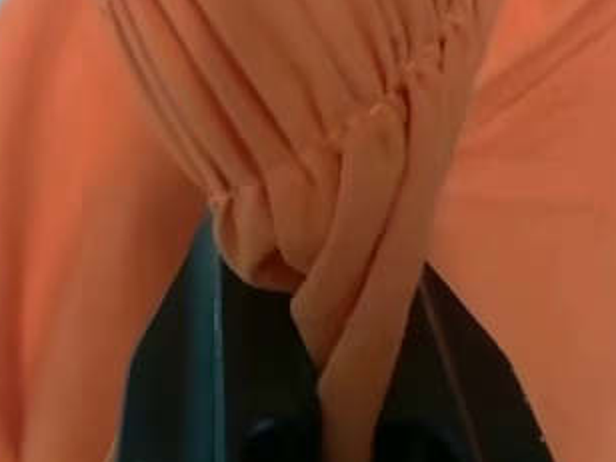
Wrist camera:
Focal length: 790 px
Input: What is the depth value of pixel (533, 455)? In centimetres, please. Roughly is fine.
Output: About 6 cm from the camera.
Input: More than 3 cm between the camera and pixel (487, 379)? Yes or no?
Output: Yes.
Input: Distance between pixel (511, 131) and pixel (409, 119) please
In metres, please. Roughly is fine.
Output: About 0.05 m, straight-line.
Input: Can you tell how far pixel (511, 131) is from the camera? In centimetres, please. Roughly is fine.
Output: The camera is 11 cm from pixel (511, 131).
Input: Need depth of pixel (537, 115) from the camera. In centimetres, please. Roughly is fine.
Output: Close to 11 cm.
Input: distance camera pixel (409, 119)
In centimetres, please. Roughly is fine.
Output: Pixel (409, 119) sits about 6 cm away.
